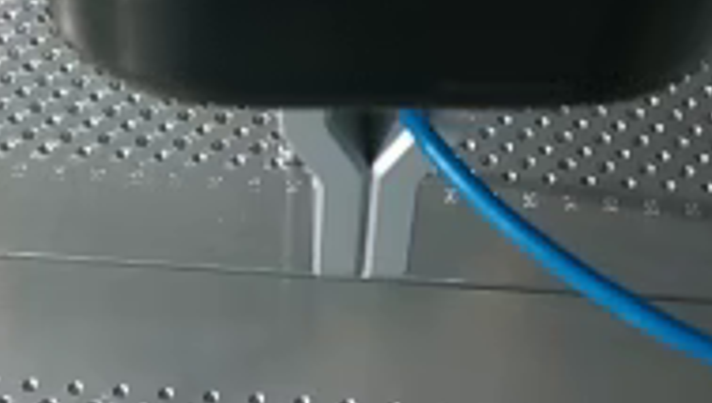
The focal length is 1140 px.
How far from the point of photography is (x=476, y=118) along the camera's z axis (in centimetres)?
61.8

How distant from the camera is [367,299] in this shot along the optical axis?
536 mm

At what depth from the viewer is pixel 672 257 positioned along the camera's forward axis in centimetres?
56.6

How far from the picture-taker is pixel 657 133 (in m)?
0.620

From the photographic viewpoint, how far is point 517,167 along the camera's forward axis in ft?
1.959

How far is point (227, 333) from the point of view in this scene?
0.518m

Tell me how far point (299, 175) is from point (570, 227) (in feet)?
0.451

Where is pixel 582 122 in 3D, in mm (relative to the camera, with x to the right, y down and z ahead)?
(120, -42, 622)

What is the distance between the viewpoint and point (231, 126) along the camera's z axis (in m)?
0.602

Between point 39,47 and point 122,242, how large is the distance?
150 mm

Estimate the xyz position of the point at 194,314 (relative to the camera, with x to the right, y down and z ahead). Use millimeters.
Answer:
(-75, 52, 524)

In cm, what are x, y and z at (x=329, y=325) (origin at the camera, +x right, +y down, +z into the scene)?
(-1.2, 5.7, 52.5)

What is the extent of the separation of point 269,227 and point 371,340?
0.263 feet

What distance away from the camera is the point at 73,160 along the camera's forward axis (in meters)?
0.579

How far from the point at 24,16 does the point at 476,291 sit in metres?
0.305

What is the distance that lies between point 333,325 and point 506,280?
0.287ft

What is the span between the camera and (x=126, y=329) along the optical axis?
1.692ft

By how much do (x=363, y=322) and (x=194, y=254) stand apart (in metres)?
0.089
